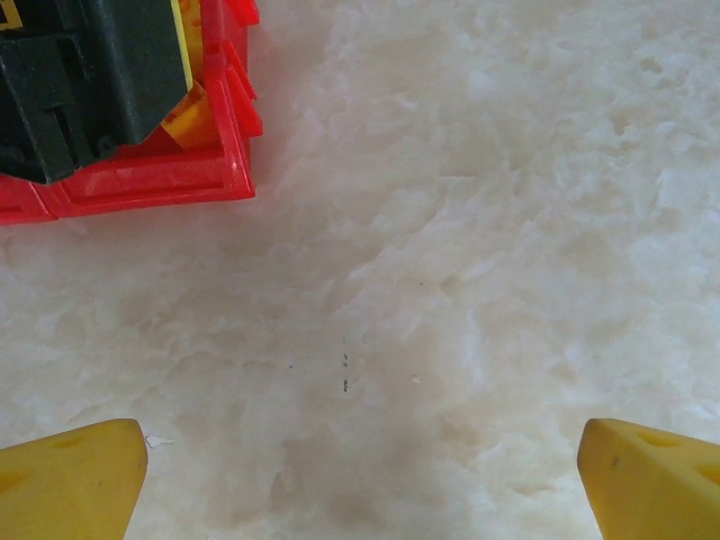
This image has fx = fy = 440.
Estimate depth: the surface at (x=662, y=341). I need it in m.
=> About 0.243 m.
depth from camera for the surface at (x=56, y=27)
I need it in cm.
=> About 13.7 cm.
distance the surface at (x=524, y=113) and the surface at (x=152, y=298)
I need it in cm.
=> The distance is about 26.3 cm.
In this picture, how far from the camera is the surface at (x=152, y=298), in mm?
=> Looks like 273 mm.
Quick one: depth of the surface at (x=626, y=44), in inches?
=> It's about 11.3 in away.
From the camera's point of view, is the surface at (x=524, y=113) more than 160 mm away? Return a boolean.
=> true
